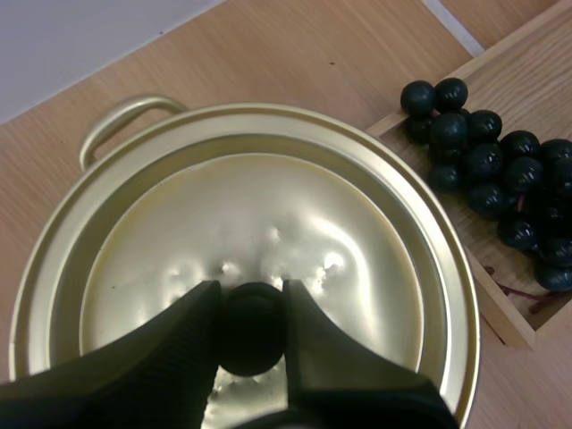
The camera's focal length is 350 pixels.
### What is the range offset of the spot at column 29, row 228 behind the spot at column 374, row 283 (inches)? Roughly is fine. Reply in plain English.
Something like 3 inches.

### Length of the straight line joining the lid knob @ column 249, row 332 and the spot at column 374, row 283 (inches)? Roughly is fine. Reply in plain English.
2 inches

### Along the camera's depth axis, how much farther is the spot at column 510, row 278 than the lid knob @ column 249, row 332 (inches)? Roughly is fine. Reply in plain English.
Just about 4 inches.

### How far does the spot at column 367, row 51 lie from the point of view of this shot (inches)? Roughly is fine. Reply in plain English.
Approximately 10 inches.

### Tell me the distance from the camera to the spot at column 63, row 36. Measure in inches. Roughly is fine. Reply in plain English.
About 10 inches.

### Figure out whether the spot at column 225, row 337 or the spot at column 488, row 153 is nearer the camera. Reply in plain English.
The spot at column 225, row 337 is nearer.

### Please compute the straight-line distance between the spot at column 29, row 228 and the spot at column 510, row 278. Measure in inches. Roughly is fine. Reply in plain English.
The distance is about 12 inches.

### Could you tell me how far apart the spot at column 63, row 36 and the spot at column 367, row 51 really are (inches)? Roughly is fine. Reply in plain English.
About 9 inches, straight-line.

